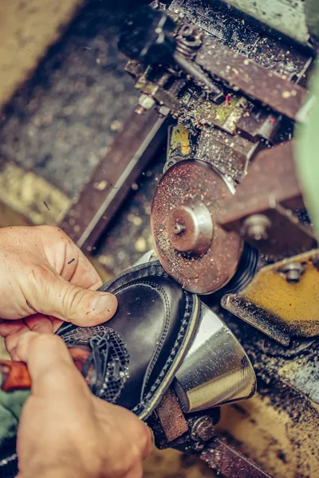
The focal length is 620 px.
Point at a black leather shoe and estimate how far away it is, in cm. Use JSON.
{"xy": [138, 339], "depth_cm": 46.1}
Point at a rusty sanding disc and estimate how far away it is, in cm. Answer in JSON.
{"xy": [194, 227], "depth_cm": 42.3}
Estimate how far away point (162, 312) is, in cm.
46.6
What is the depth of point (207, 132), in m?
0.459
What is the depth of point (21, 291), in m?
0.495
